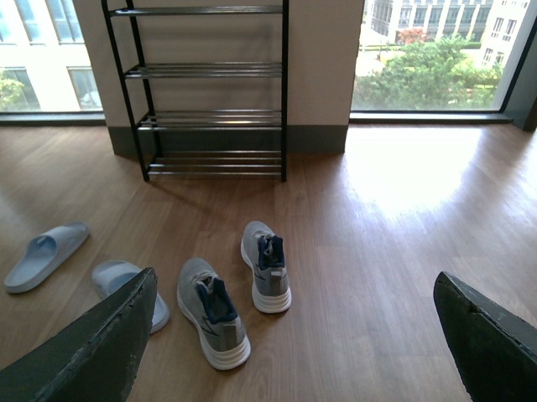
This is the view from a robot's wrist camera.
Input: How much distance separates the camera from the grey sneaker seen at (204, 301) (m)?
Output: 0.574 meters
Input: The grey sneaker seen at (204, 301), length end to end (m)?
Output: 0.224 meters
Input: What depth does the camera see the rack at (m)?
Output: 1.326 meters
